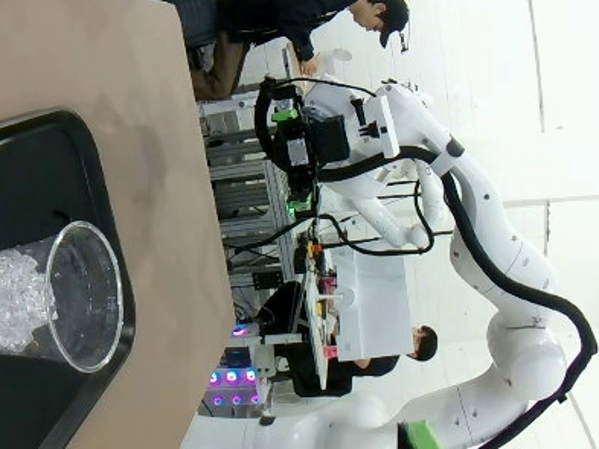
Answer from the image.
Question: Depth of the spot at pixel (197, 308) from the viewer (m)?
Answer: 0.815 m

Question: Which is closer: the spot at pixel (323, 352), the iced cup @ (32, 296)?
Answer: The iced cup @ (32, 296)

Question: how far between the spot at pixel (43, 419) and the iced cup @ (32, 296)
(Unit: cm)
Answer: 18.5 cm

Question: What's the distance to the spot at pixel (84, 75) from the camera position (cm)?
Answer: 53.5 cm

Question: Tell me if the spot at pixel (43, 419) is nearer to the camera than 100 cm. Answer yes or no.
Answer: Yes

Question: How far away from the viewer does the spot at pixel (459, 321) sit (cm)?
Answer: 433.3 cm

